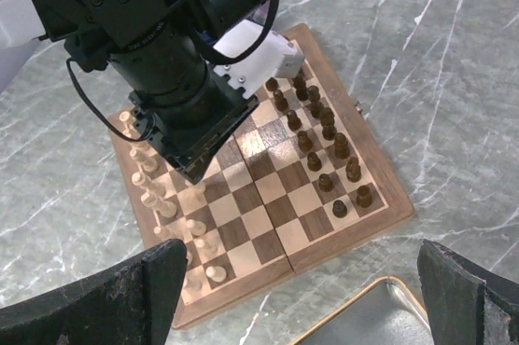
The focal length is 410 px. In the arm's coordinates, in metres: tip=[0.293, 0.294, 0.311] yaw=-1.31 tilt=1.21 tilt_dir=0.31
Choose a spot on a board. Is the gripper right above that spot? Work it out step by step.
Board: at (287, 216)
Where the gripper would land: (346, 307)
Offset right in the picture ~ -0.064 m
Offset up in the picture ~ 0.100 m
Picture right, in the arm's axes = (cos(yaw), sin(yaw)) = (cos(-1.31), sin(-1.31)) = (0.258, -0.966)
Picture up, in the arm's axes = (-sin(yaw), cos(yaw)) = (0.966, 0.258)
Move = offset right * picture right + offset up * picture up = -0.064 * (0.258, -0.966) + 0.100 * (0.966, 0.258) = (0.080, 0.088) m
Target = tip + move = (0.293, 0.294) + (0.080, 0.088) = (0.373, 0.382) m
Length of the move = sqrt(0.080**2 + 0.088**2) = 0.119 m
Lined up (within 0.02 m)? 0.119 >= 0.02, so no
